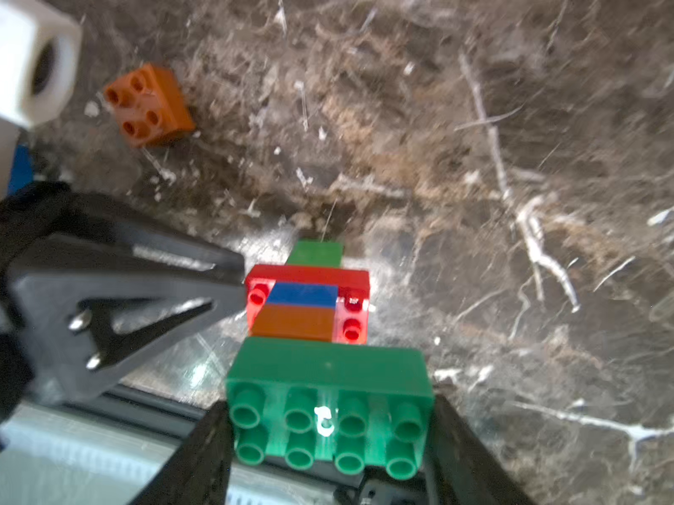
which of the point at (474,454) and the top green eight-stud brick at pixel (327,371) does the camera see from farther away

The top green eight-stud brick at pixel (327,371) is the more distant one.

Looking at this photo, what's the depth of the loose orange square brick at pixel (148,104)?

The camera is 6.0 inches from the loose orange square brick at pixel (148,104).

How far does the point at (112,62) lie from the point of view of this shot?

I'd estimate 6.5 inches.

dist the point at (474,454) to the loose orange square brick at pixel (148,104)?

Approximately 7.9 inches.

